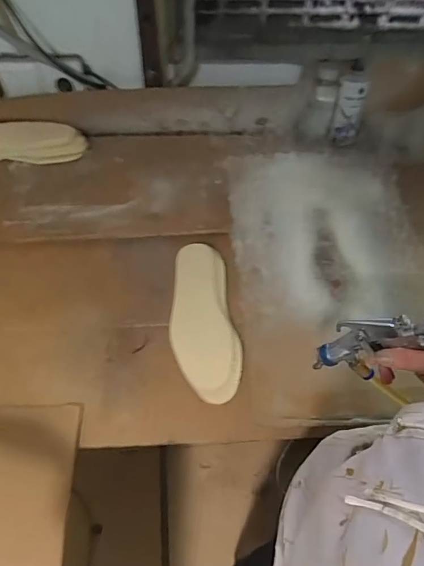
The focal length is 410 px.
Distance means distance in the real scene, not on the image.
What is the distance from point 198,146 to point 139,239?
1.013ft

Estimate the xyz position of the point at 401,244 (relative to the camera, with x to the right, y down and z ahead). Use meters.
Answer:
(0.355, -0.072, 0.762)

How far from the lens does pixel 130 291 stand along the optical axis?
0.718 metres

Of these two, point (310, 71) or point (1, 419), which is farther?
point (310, 71)

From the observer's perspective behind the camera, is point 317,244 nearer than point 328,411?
No

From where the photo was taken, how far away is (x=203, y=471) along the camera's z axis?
1.237 meters

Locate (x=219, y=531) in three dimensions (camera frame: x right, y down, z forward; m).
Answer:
(0.022, 0.721, 1.178)

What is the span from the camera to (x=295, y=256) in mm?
742

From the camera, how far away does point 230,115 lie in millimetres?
919

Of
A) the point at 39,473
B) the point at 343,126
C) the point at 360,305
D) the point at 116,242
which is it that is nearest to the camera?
the point at 39,473

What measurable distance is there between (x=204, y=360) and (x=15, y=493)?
0.314 meters

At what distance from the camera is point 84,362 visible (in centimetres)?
65.0

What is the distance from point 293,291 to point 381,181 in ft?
1.063

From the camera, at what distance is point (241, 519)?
3.923ft

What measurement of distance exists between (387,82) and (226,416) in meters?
0.760

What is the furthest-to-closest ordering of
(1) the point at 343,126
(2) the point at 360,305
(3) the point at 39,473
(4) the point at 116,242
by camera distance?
(1) the point at 343,126, (4) the point at 116,242, (2) the point at 360,305, (3) the point at 39,473

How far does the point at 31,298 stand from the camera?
70.3 centimetres

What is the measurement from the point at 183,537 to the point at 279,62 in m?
1.258

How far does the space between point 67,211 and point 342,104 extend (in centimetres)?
62.5

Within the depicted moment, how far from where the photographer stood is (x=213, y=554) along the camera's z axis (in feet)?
3.759

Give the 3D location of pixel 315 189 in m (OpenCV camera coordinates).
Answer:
(0.204, -0.185, 0.803)

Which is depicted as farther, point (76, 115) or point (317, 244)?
point (76, 115)

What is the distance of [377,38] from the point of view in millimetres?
821
